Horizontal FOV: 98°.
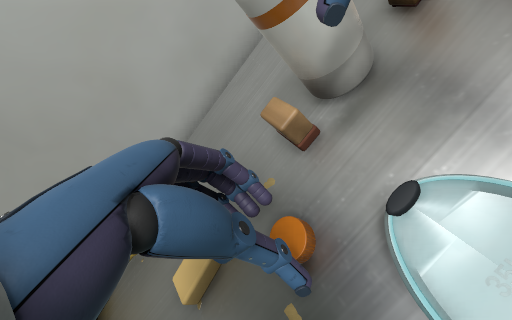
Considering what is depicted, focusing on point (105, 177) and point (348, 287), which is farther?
point (348, 287)

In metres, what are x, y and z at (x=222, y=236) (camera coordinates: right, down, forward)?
(-0.015, 0.035, 0.102)

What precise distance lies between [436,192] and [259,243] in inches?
4.20

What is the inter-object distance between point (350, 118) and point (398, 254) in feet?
0.422

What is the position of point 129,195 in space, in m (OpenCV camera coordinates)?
(-0.045, 0.013, 0.080)

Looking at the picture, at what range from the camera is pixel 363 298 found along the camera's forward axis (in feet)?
0.496

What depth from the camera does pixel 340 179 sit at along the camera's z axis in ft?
0.642

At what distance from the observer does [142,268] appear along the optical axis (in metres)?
0.351

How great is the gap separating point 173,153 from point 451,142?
0.597ft

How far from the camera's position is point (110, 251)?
6.4 cm

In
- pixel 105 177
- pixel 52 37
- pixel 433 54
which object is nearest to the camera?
pixel 105 177

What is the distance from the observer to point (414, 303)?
0.439ft

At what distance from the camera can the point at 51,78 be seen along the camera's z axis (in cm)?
30.7

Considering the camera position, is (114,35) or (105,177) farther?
(114,35)

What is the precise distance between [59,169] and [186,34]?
0.303 metres

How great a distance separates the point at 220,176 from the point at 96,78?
27.9 centimetres

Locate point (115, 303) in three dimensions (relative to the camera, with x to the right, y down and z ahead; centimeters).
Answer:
(-22.8, 23.3, 36.2)

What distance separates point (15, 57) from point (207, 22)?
0.256 meters

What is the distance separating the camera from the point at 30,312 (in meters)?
0.047

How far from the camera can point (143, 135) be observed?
40.2 centimetres

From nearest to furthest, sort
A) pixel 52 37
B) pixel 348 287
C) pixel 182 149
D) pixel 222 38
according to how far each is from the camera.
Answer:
pixel 182 149, pixel 348 287, pixel 52 37, pixel 222 38

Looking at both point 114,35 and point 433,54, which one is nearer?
point 433,54

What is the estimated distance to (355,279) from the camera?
0.158m
